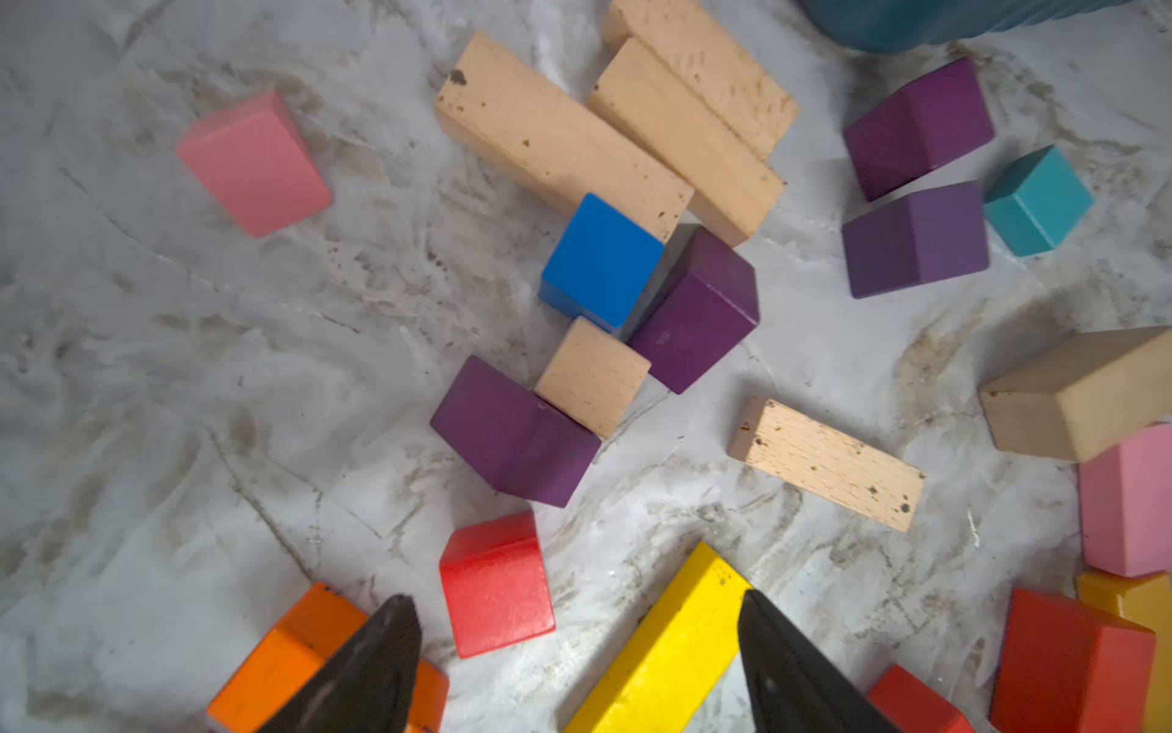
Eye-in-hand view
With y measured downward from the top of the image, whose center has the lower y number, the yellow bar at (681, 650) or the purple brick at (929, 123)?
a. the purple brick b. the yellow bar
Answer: a
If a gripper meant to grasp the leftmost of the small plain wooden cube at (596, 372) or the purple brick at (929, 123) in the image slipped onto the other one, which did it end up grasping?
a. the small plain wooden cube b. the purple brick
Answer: b
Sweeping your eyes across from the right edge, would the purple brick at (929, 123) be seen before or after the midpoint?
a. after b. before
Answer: b
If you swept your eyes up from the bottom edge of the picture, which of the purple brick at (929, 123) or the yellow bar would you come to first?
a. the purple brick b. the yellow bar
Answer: b
